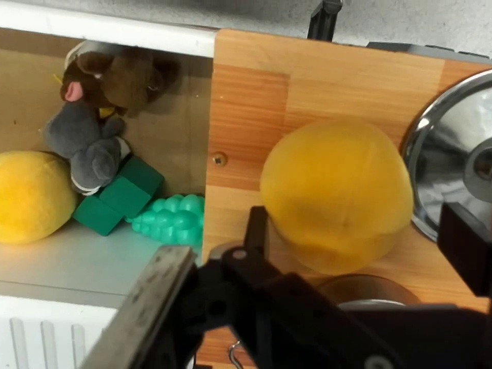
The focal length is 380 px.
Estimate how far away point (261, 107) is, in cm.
18.3
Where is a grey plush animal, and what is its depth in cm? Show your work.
Pixel: (85, 142)
Edge pixels: (65, 157), (123, 121)
Size in the image = √((123 - 65)² + (157 - 121)²) = 68 px
Real size ≈ 4.8 cm
Distance from the camera = focal length · real size / size in the image = 380 · 4.8 / 68 = 26.8 cm
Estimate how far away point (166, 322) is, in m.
0.087
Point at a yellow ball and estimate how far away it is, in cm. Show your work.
Pixel: (22, 196)
Edge pixels: (23, 151), (23, 243)
Size in the image = 243 - 151 = 92 px
Real size ≈ 6.4 cm
Distance from the camera = focal length · real size / size in the image = 380 · 6.4 / 92 = 26.4 cm
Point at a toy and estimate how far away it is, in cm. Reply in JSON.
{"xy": [118, 77], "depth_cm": 24.0}
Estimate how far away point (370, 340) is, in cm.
7.1
